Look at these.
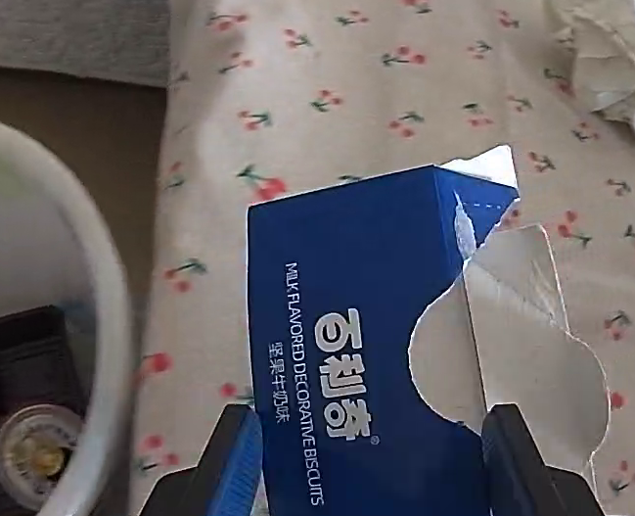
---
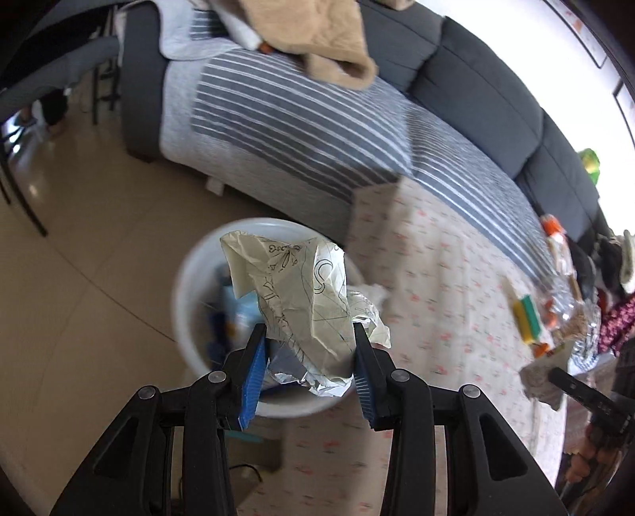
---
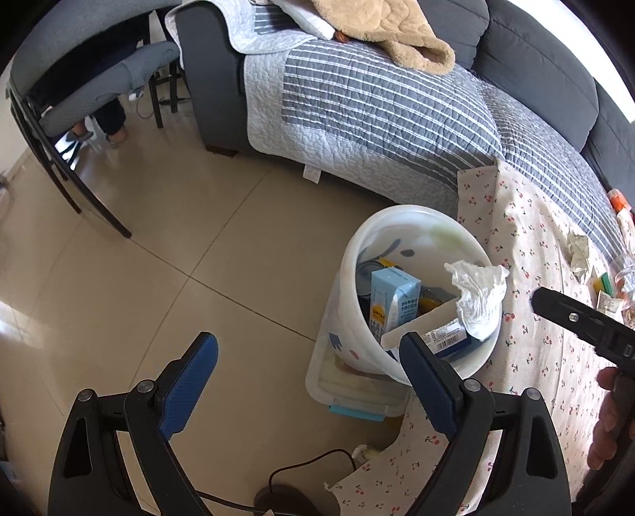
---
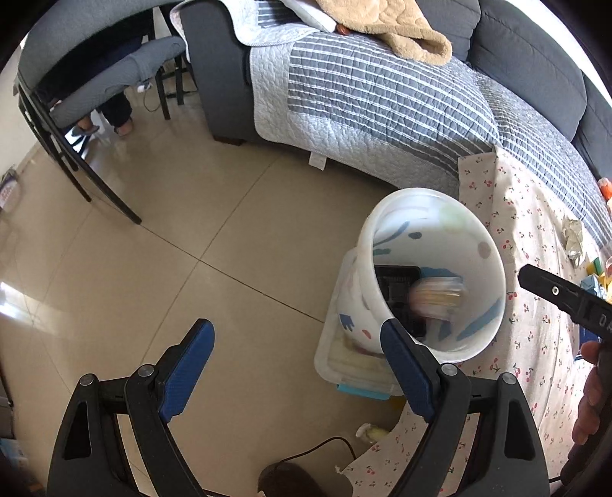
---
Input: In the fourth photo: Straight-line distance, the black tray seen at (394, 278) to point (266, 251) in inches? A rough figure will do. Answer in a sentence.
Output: The Euclidean distance from the black tray seen at (394, 278) to point (266, 251) measures 12 inches.
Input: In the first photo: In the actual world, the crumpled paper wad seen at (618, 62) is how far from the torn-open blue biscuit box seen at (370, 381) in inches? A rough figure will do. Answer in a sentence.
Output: The distance from the crumpled paper wad seen at (618, 62) to the torn-open blue biscuit box seen at (370, 381) is 8 inches.
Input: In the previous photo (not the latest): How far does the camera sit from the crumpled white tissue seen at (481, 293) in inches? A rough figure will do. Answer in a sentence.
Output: The crumpled white tissue seen at (481, 293) is at a depth of 8 inches.
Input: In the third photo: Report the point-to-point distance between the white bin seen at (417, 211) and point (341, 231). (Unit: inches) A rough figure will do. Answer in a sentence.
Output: Point (341, 231) lies at a distance from the white bin seen at (417, 211) of about 14 inches.
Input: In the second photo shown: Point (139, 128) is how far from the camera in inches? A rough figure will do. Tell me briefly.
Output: Point (139, 128) lies at roughly 19 inches from the camera.
